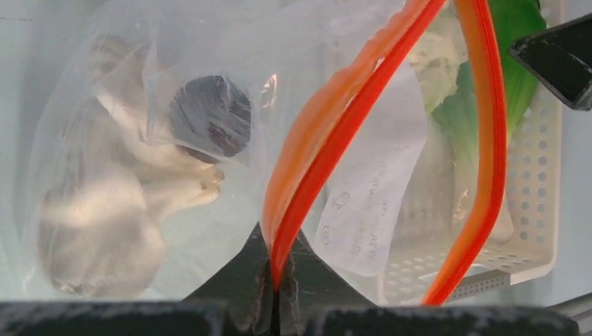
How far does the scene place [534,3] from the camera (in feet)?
1.251

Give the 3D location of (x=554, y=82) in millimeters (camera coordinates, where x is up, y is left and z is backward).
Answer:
(58, -176, -308)

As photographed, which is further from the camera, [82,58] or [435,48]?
[435,48]

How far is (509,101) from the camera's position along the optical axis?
395 millimetres

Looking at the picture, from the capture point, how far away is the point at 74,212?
0.803 feet

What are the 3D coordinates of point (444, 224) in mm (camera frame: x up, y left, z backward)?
(-56, -148, -450)

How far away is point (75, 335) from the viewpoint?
3.2cm

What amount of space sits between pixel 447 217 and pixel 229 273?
1.307 feet

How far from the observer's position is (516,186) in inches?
17.38

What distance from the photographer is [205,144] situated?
11.43 inches

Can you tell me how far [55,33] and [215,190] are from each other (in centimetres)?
14.7

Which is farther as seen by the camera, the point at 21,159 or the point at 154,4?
the point at 154,4

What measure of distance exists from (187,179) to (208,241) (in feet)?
0.229

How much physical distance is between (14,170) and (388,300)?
299 mm

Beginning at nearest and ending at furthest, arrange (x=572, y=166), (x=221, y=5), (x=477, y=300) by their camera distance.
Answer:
(x=221, y=5) → (x=477, y=300) → (x=572, y=166)

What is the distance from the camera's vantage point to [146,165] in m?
0.274

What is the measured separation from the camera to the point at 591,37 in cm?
28.9
